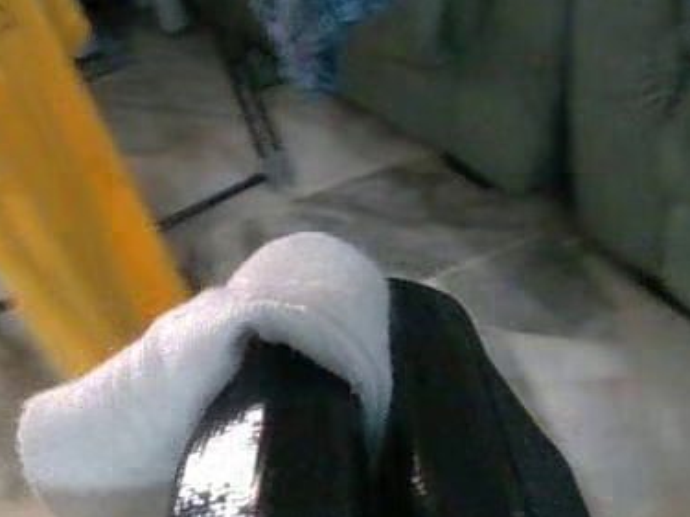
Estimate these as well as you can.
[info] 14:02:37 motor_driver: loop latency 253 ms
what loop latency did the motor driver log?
it logged a loop latency of 253 ms.
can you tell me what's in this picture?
a shiny black gripper is holding a piece of white fabric above a tiled floor, with something yellow on the left and big grey-green shapes at the back right.
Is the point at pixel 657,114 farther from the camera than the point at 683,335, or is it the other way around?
the point at 683,335
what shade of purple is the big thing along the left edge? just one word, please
yellow
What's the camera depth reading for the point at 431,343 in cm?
7.1 cm
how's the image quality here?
it's pretty soft and blurry, with bright glare low down on the left.
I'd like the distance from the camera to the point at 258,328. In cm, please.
6.7 cm
